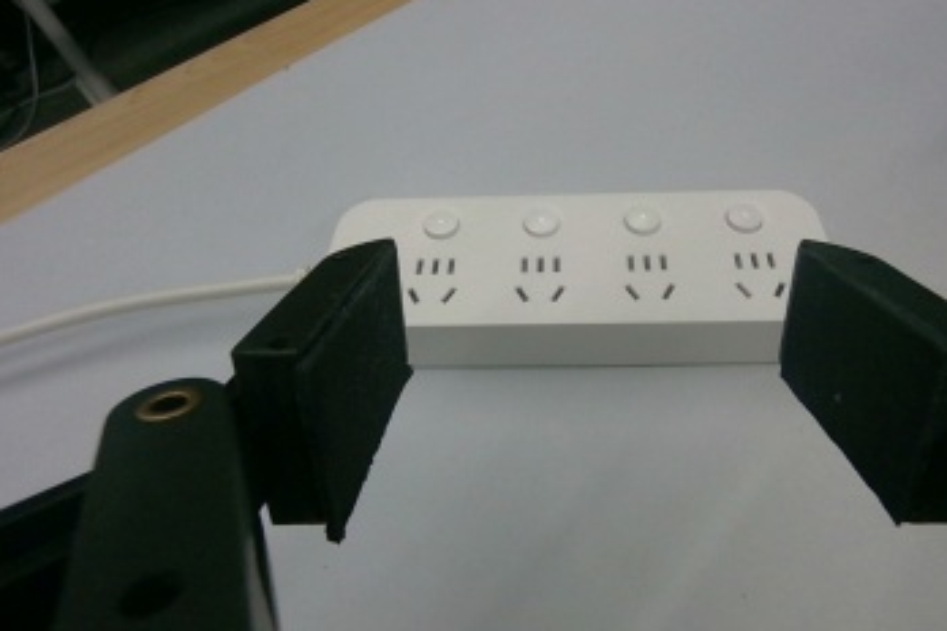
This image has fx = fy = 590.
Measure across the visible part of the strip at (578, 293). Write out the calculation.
Real size ≈ 7.4 cm
Edges: (577, 196), (580, 364)
Size in the image = √((580 - 577)² + (364 - 196)²) = 168 px
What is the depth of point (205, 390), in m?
0.07
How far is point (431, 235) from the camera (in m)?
0.25
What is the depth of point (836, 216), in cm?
28.7
